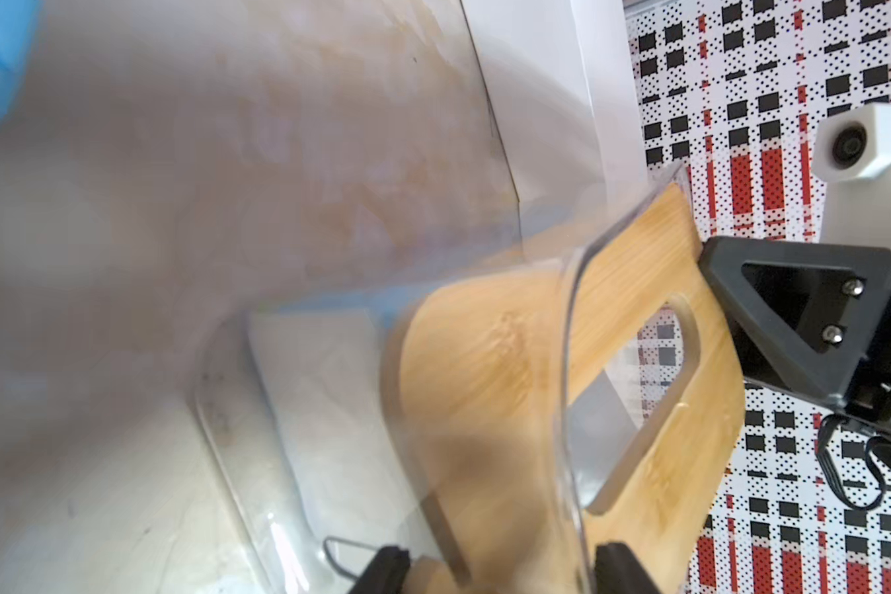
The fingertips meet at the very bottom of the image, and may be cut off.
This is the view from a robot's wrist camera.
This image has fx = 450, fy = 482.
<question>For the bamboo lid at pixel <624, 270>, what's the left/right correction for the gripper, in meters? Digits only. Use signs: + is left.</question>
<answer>-0.041</answer>
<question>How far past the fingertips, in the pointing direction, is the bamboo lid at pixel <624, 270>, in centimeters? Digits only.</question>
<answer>7.2</answer>
